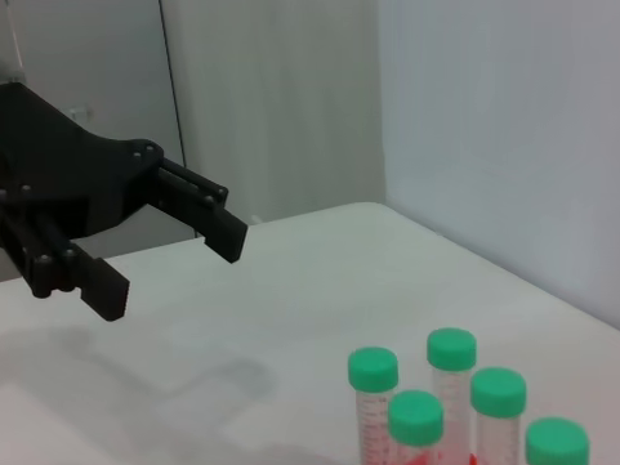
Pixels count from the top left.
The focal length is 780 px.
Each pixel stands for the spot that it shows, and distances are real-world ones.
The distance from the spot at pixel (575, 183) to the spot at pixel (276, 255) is 0.30 m.
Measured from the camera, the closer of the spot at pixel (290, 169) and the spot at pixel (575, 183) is the spot at pixel (575, 183).
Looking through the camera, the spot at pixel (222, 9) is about 1.72 m away.
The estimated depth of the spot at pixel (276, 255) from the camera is 0.80 m.
